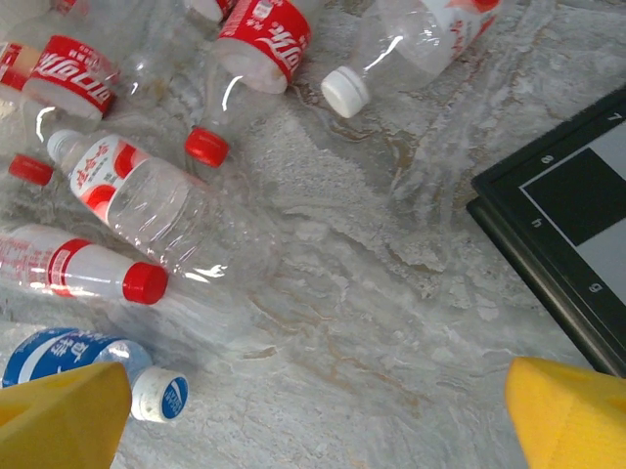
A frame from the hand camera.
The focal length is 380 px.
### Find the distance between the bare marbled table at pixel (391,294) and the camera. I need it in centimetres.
24.6

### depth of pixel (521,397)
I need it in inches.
3.5

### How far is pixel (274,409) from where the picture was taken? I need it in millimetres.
246

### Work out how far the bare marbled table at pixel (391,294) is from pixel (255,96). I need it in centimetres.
19.6

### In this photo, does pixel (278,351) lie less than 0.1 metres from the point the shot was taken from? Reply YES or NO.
NO

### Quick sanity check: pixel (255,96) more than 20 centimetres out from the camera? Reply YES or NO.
YES

